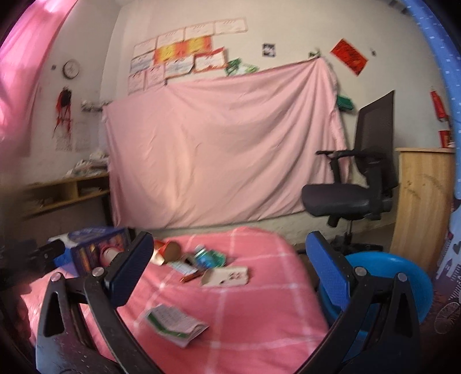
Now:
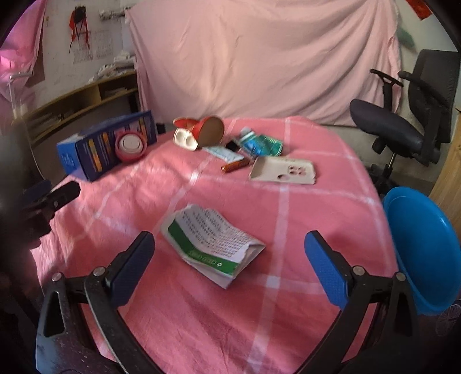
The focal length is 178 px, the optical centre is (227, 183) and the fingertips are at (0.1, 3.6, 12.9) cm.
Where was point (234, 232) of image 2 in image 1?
[189, 319]
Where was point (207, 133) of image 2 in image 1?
[169, 254]
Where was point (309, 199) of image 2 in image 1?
[241, 295]
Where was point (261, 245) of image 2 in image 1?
[206, 324]
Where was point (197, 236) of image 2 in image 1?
[166, 321]
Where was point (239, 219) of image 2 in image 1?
[192, 312]
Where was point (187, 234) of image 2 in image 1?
[159, 320]
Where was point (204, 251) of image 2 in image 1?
[170, 329]
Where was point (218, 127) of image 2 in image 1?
[177, 248]
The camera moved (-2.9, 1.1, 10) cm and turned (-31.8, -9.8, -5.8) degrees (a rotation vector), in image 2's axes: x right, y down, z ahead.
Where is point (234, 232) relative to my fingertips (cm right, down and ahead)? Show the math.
Match in image 1: (189, 319)
Lens distortion: too large to triangulate
Depth: about 13.4 cm
Right of the camera = (x - centre x) * depth / focal length = (234 - 227) * 13.4 / 178 = 0.5 cm
Down from the camera = (y - centre y) * depth / focal length = (232 - 183) * 13.4 / 178 = 3.7 cm
Offset = (right, down, depth) - fingertips = (0.5, 3.7, 13.4) - (0.1, 3.6, 12.9) = (0.4, 0.1, 0.5) cm
If I closed now, would that point be between the fingertips? yes
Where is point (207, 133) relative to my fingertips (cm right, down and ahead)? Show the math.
Match in image 1: (169, 254)
Lens distortion: too large to triangulate
Depth: about 25.4 cm
Right of the camera: about -3.1 cm
Down from the camera: about -7.3 cm
Offset = (right, down, depth) - fingertips = (-3.1, -7.3, 25.4) - (0.1, 3.6, 12.9) = (-3.2, -10.9, 12.5) cm
If I closed now, would that point be between the fingertips? no
